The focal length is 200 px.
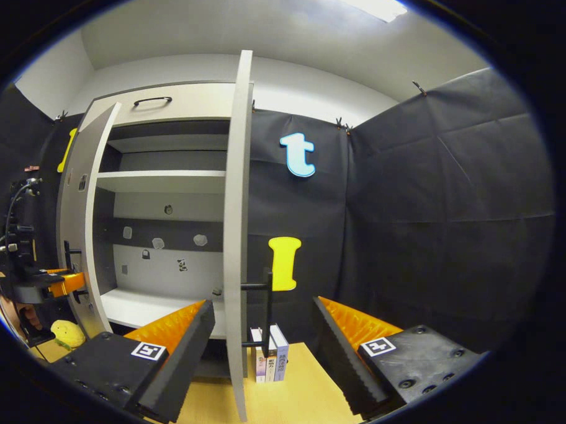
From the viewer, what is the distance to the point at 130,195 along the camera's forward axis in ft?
2.219

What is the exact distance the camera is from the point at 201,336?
10.0cm

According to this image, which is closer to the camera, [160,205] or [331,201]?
[160,205]

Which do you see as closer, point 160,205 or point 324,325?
point 324,325

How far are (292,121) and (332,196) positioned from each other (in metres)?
0.573

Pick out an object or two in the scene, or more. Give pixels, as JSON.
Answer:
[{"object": "wooden table", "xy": [308, 387]}]

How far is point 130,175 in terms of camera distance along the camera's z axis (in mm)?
423

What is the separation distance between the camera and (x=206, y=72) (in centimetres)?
108.9

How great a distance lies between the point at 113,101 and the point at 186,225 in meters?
0.625

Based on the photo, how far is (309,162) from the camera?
1097mm

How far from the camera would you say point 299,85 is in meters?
1.312

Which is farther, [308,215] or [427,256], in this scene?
[308,215]

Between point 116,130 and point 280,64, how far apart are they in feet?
5.207

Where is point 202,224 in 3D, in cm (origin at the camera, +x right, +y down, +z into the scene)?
(-32.8, 5.6, 76.1)

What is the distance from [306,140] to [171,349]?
1.214 metres

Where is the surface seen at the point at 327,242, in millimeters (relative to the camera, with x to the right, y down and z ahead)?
(250, 190, 1068)

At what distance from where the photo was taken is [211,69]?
1.102 metres

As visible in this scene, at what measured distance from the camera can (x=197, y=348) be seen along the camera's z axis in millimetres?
88
